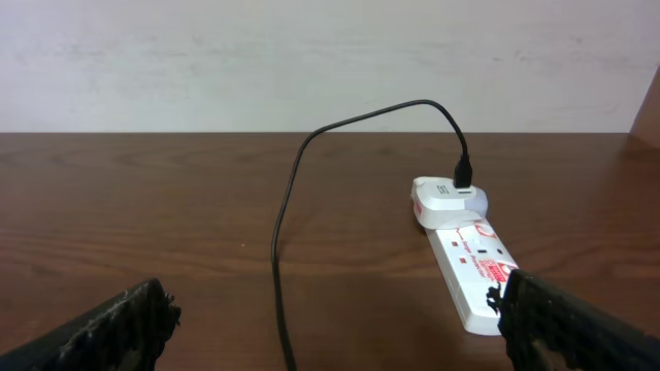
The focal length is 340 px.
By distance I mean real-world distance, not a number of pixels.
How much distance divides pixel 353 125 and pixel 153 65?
359 mm

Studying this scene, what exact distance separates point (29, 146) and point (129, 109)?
18.3 cm

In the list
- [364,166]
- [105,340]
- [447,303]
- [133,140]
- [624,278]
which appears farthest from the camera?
[133,140]

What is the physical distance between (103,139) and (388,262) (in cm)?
56.7

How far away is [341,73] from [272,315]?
421mm

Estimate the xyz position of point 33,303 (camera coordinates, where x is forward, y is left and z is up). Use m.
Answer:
(0.298, 0.264, -0.108)

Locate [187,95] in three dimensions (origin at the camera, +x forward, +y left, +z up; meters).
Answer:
(0.587, 0.246, 0.156)

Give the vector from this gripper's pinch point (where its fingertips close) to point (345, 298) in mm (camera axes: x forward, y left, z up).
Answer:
(204, -17, -68)

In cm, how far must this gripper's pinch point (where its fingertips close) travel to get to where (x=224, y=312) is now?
22.5

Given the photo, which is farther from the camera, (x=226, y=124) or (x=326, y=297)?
(x=226, y=124)

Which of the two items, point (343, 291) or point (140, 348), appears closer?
point (140, 348)

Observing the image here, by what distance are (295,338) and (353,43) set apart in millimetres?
455

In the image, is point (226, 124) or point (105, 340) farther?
point (226, 124)

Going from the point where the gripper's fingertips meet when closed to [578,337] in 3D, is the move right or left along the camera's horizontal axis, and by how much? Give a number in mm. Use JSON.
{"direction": "right", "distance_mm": 50}

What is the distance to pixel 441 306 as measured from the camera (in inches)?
11.37

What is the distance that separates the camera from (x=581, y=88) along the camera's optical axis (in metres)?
0.584

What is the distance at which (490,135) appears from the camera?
60.6 centimetres

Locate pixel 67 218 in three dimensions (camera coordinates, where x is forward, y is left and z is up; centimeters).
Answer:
(40.5, 31.7, -4.3)

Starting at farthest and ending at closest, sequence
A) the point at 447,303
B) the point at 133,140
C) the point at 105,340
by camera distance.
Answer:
the point at 133,140 → the point at 447,303 → the point at 105,340

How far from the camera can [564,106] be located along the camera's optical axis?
0.601 m

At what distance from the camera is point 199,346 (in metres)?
0.261

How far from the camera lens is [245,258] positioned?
34.4 centimetres

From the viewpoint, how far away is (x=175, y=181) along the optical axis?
0.476 m

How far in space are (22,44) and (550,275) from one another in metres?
0.811

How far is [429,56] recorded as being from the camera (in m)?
0.558

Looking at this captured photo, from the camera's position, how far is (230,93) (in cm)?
58.6

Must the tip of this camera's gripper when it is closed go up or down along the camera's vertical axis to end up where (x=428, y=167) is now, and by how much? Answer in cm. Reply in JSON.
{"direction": "up", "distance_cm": 5.9}
